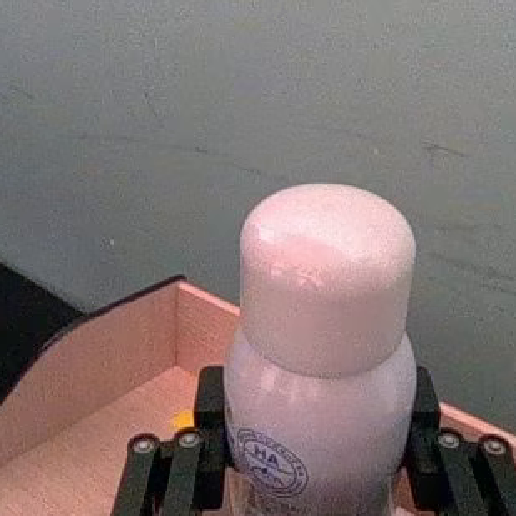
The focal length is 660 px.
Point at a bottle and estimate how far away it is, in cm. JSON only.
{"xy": [323, 368], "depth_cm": 12.3}
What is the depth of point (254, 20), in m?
0.400
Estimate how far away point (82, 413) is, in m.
0.333
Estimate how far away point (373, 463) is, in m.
0.132
